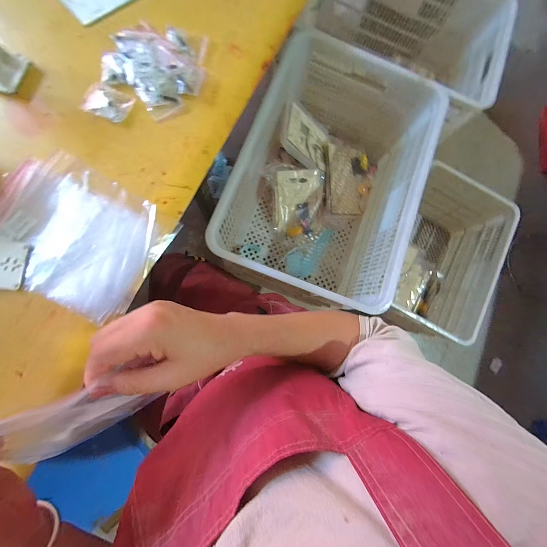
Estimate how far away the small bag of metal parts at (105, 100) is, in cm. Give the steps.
Edge pixels: (86, 93), (130, 111)
Physical size ≈ 8.4 cm
Apparent size = √((130 − 86)² + (111 − 93)²) = 48 px
Focal length ≈ 240 px
Depth = focal length × physical size / apparent size = 240 × 8.4 / 48 = 42.0 cm
